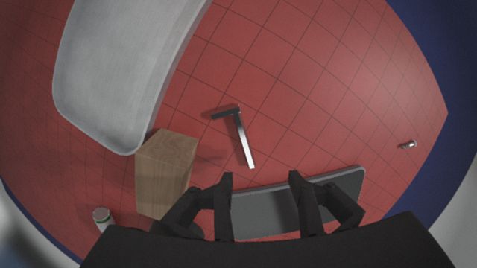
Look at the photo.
In the gripper frame, what is the left/right and up/down move toward the tray at (121, 65)?
Answer: Left 0.109 metres, then up 0.078 metres
Hey, is the phone at (280, 206) within 0.04 metres of your fingertips right now? True or false?
Answer: False
Starting from the current fingertip position, how should the arm move in the gripper frame to reach the hex key at (240, 130)?
Answer: Left 0.014 metres, then up 0.023 metres, then forward 0.026 metres
The bolt at (408, 144) — left of the gripper or not? True or false?
Answer: False
